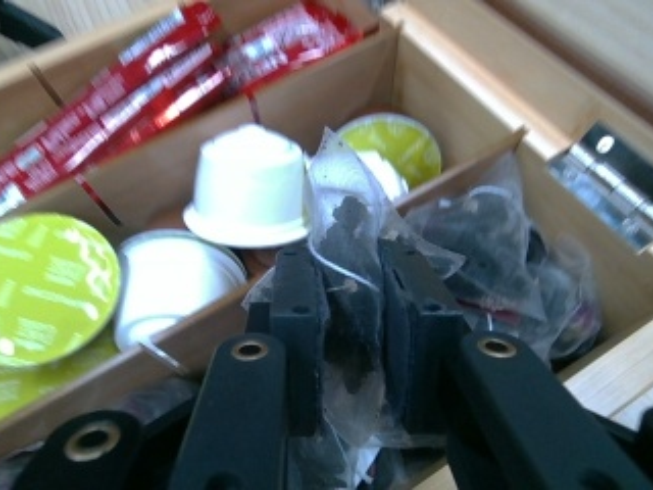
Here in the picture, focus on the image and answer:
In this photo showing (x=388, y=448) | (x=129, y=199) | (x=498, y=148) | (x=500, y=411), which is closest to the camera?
(x=500, y=411)

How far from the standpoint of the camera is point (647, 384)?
0.115 metres

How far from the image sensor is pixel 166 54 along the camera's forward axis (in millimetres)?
184

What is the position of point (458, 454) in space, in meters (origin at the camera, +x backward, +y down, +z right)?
(-0.074, 0.035, 0.022)

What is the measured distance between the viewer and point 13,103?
186 millimetres

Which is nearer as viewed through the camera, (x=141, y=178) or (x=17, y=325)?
(x=17, y=325)

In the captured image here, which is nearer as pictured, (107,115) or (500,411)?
(500,411)

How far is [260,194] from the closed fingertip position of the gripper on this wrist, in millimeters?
55

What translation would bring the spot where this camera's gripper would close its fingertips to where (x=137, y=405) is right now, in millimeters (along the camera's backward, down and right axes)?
(-16, 41, -60)

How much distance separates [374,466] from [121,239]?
5.25 inches

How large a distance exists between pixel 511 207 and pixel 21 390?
0.554 feet

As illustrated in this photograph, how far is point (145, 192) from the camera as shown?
6.78 inches

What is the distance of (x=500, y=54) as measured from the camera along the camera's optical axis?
0.163m

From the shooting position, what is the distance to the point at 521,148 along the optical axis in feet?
0.505

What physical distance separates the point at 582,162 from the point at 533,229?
1.03 inches

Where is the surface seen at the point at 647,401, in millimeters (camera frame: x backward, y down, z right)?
(-182, 63, 129)

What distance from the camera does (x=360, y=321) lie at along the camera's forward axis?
93 millimetres

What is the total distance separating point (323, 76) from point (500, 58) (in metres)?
0.066

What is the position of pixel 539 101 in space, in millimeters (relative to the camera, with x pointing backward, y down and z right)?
(-157, -50, 74)

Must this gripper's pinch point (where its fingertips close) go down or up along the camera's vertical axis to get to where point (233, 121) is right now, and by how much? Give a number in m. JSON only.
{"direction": "up", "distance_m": 0.054}

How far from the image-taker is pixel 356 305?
0.092 metres

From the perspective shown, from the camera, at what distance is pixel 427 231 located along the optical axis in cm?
13.9

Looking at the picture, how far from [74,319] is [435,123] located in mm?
155

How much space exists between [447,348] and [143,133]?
14.4 centimetres

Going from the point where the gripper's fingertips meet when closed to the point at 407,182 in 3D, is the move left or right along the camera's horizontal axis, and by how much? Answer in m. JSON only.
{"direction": "right", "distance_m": 0.028}

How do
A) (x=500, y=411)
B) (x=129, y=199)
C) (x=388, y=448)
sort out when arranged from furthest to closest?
(x=129, y=199), (x=388, y=448), (x=500, y=411)
